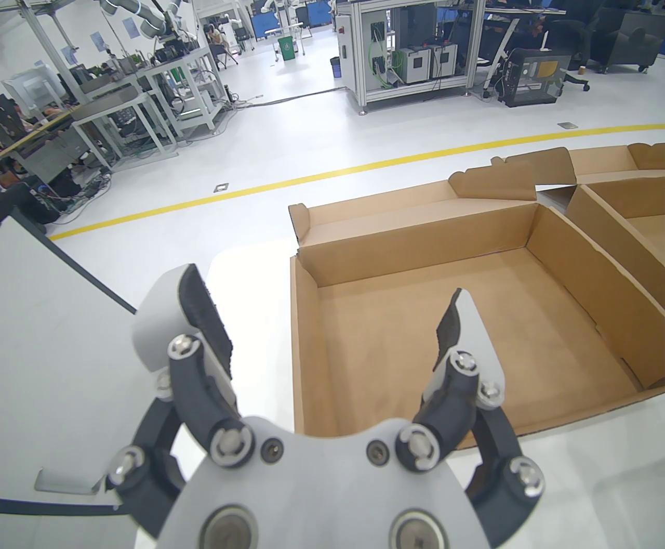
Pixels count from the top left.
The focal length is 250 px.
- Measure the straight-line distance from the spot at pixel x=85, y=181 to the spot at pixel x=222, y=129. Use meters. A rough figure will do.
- ~1.9 m
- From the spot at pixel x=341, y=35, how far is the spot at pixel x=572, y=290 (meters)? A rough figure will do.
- ~3.3 m
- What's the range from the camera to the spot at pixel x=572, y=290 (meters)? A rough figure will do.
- ~0.3 m
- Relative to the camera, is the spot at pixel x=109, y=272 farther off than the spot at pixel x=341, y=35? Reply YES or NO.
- NO
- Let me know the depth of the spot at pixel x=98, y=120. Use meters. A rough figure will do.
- ~2.9 m
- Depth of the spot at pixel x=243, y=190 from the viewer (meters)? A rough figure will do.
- ~2.0 m
